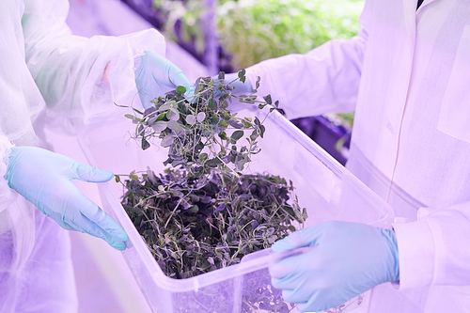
In reality, the blue latex glove seen at [335, 264] is 10.5 cm wide.
In this image, the depth of the coat cuff seen at [415, 254] is roughly 75.4 cm.
